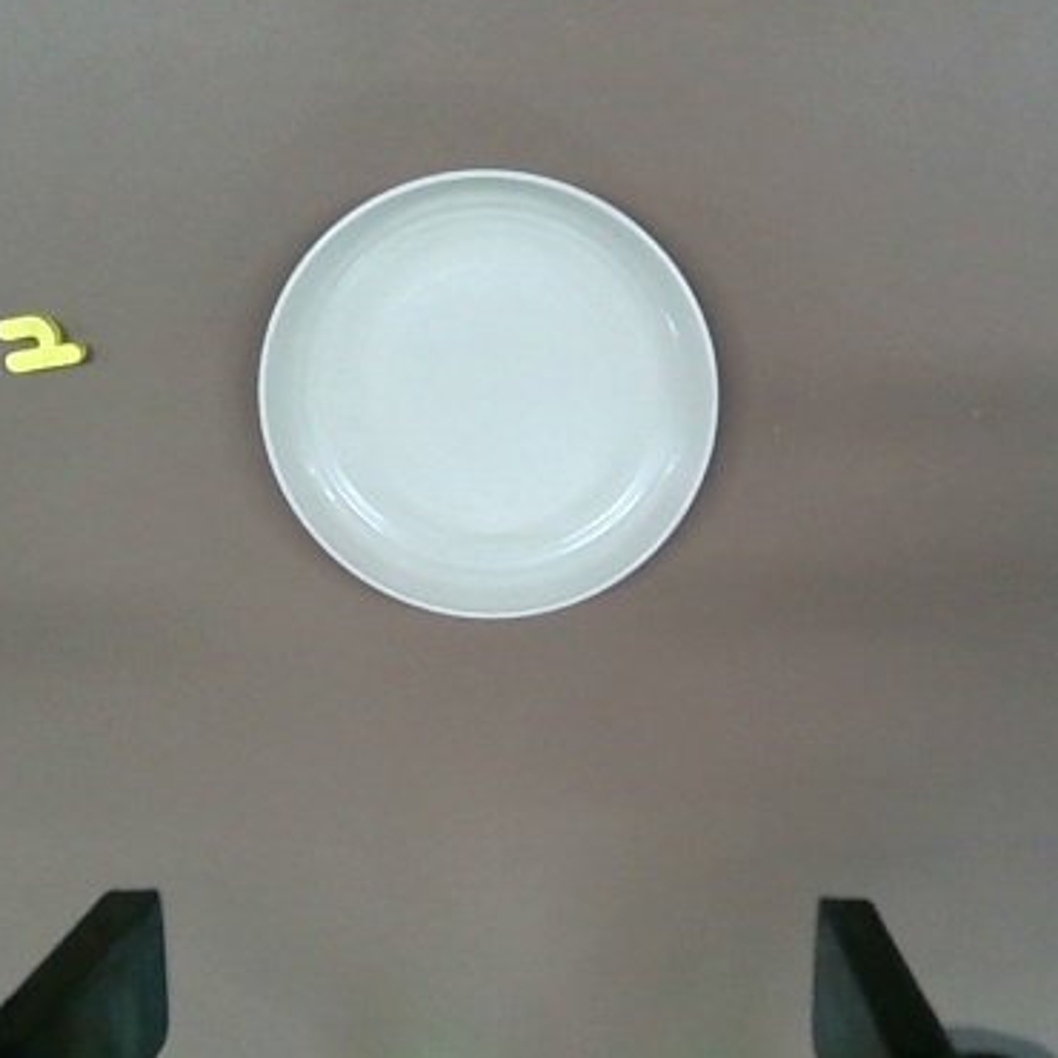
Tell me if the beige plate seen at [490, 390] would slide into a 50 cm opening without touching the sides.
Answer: yes
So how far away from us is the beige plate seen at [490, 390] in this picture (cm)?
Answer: That's 49.8 cm.
